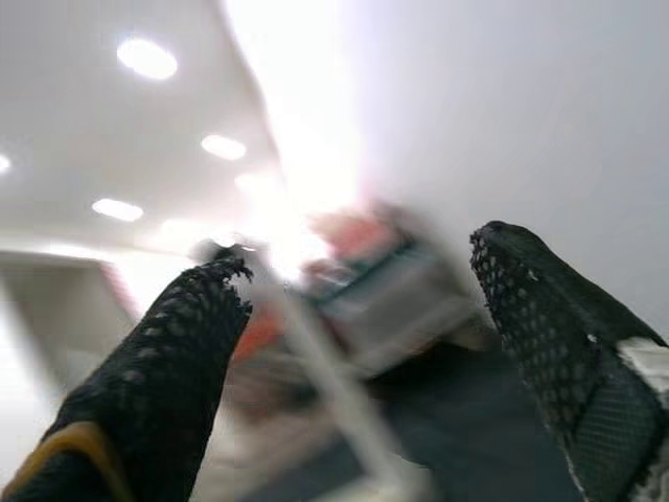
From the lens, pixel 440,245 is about 840 millimeters away.
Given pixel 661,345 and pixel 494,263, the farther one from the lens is pixel 494,263.
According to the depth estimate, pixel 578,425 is 67 millimeters from the camera.
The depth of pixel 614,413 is 60 millimeters.
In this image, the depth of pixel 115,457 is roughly 60 millimeters.
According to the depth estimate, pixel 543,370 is 74 millimeters from the camera.
